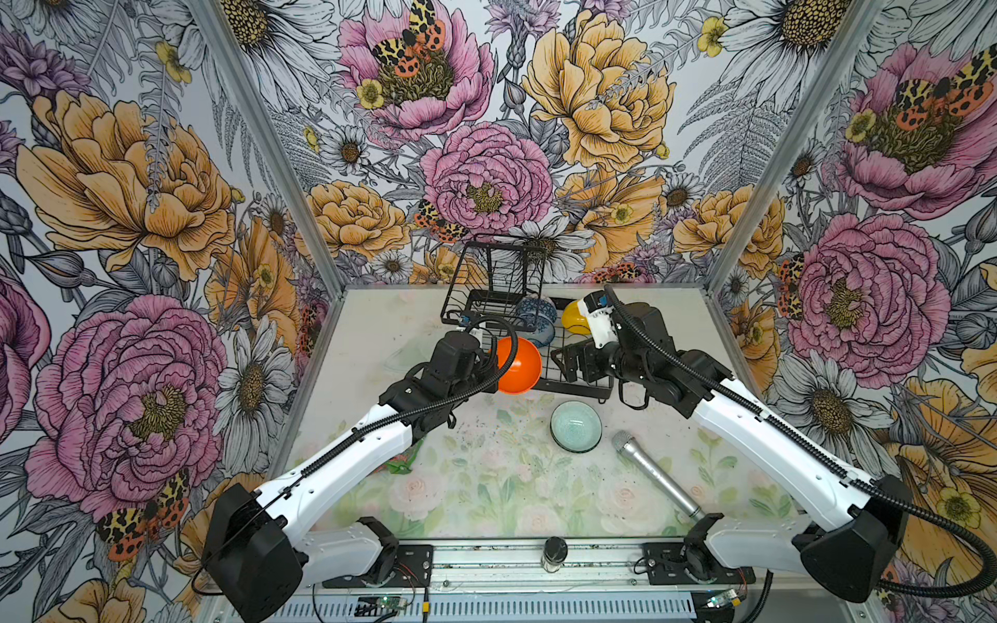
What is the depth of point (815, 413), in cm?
87.1
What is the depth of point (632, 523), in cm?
81.5
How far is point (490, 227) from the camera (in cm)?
111.6
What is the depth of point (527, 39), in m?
0.78
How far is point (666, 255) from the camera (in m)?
1.19
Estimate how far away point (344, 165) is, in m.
0.97
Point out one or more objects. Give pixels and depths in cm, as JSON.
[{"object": "silver microphone", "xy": [624, 440], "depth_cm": 88.0}, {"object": "small black knob", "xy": [555, 548], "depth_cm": 68.6}]
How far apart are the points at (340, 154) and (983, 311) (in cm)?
121.5
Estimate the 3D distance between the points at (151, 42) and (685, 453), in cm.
125.1
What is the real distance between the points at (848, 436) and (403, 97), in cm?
116.0
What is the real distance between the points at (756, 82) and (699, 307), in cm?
60.3
